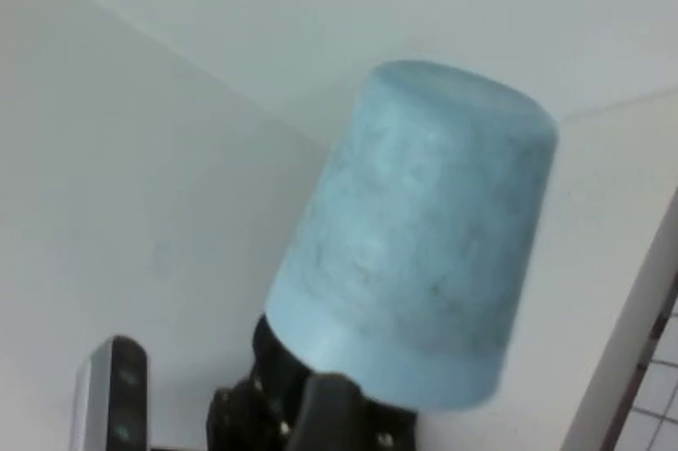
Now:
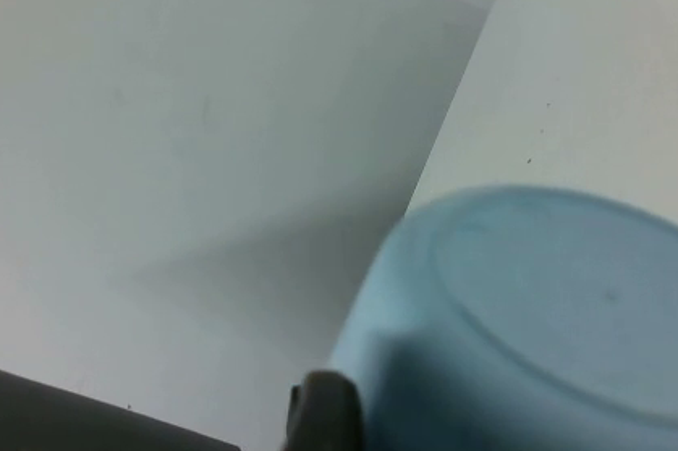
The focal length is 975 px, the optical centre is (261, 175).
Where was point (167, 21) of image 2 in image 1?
[132, 164]
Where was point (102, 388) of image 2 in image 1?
out of view
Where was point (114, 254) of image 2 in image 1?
[55, 366]
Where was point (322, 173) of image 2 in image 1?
[252, 315]
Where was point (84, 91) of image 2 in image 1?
[52, 214]
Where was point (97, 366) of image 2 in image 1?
out of view
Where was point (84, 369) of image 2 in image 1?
out of view
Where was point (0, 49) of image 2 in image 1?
out of view
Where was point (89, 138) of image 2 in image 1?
[49, 256]
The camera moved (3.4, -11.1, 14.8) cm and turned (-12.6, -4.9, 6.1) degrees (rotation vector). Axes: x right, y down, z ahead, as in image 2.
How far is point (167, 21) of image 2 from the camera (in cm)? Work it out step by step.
Match in image 1: (132, 164)
Lens distortion: small
Without the rotation = (132, 164) rotated by (12.6, 4.9, -6.1) degrees = (202, -44)
Parallax in y = -44 − 21 = -65 px
Pixels from centre = -44 − 175 = -219 px
Depth = (focal length × move down − pixels from centre × move ahead) / parallax = (975 × (-11.1) − (-219) × 14.8) / (-65) = (-10822.5 − (-3241.2)) / (-65) = -7581.3 / (-65) = 116.6 cm
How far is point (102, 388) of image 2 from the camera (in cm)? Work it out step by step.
Match in image 1: out of view, so can't triangulate
Estimated depth ≈ 120.4 cm
